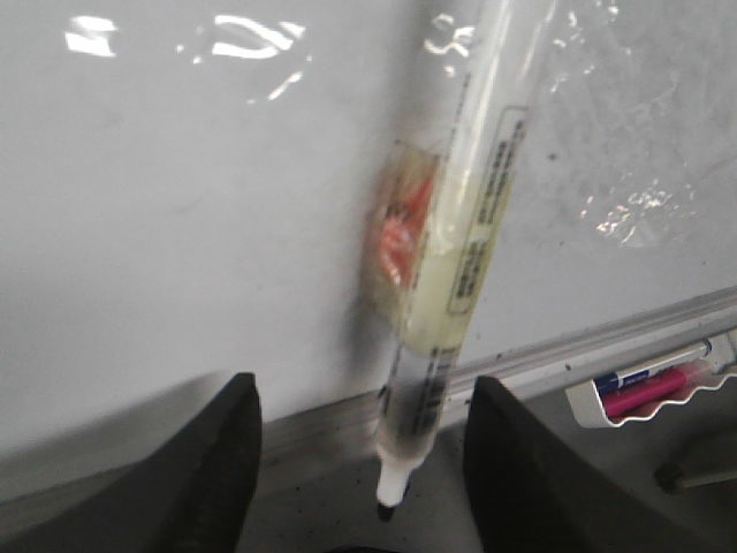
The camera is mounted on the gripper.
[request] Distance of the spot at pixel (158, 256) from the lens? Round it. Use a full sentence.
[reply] The estimated depth of the spot at pixel (158, 256) from the camera is 0.12 m.
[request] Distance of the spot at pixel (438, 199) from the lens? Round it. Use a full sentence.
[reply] The estimated depth of the spot at pixel (438, 199) from the camera is 0.11 m.
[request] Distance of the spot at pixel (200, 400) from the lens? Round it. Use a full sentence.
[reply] The estimated depth of the spot at pixel (200, 400) from the camera is 0.14 m.
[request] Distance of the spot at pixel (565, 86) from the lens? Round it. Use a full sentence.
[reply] The estimated depth of the spot at pixel (565, 86) from the camera is 0.15 m.
